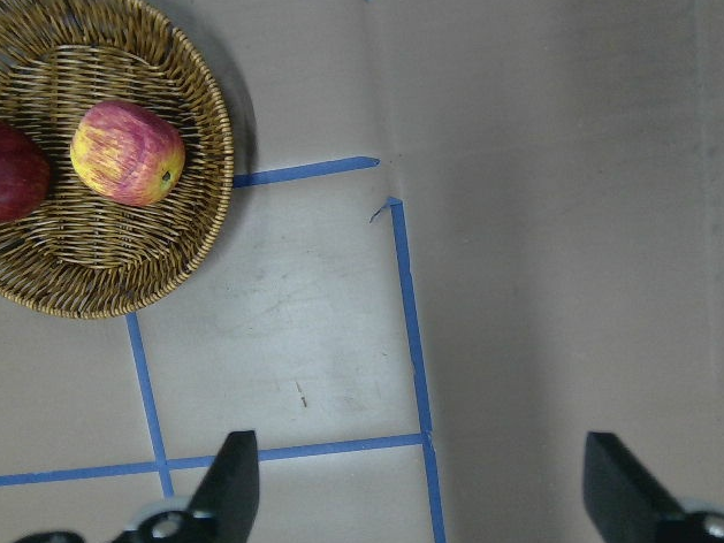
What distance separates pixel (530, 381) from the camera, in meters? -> 0.440 meters
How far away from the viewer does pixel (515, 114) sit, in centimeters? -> 40.9 centimeters
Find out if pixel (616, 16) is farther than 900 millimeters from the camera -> nope
